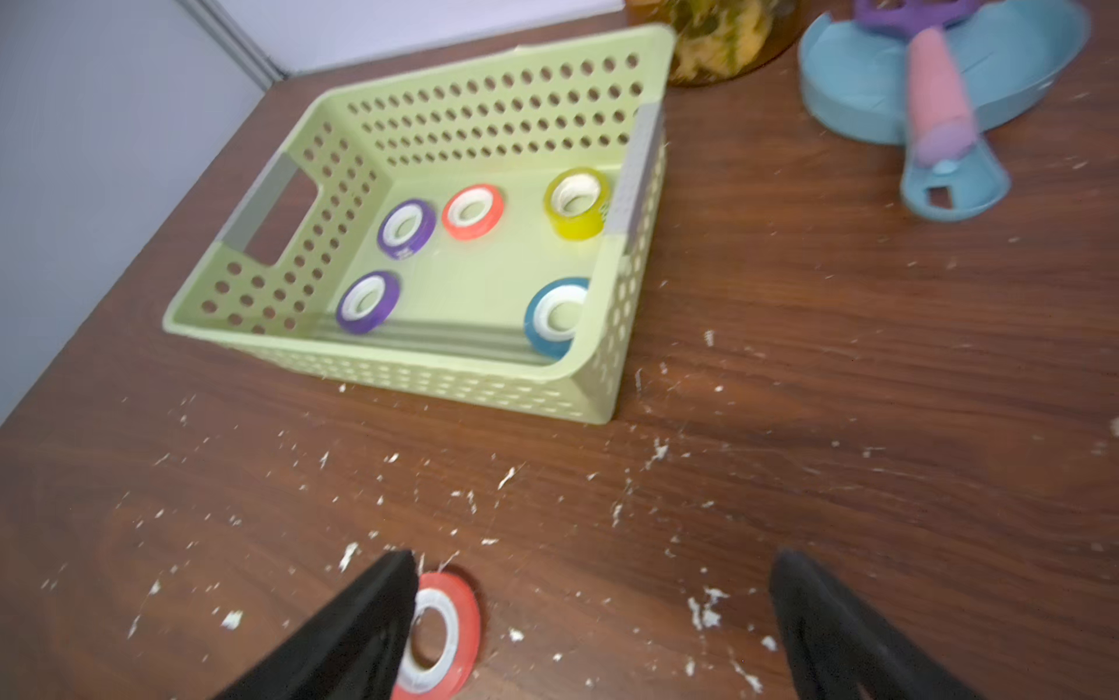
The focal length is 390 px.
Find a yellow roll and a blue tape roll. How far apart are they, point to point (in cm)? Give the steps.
Yellow roll: pixel (580, 185), depth ≈ 29.6 cm
Blue tape roll: pixel (549, 341), depth ≈ 25.5 cm
Gap in the image plane ≈ 11.3 cm
Depth gap = 29.6 − 25.5 = 4.1 cm
Straight-line distance = √(gap in the image plane² + depth gap²) = √(11.3² + 4.1²) = 12.0 cm
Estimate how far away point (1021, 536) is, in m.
0.156
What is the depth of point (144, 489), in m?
0.326
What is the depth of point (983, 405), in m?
0.178
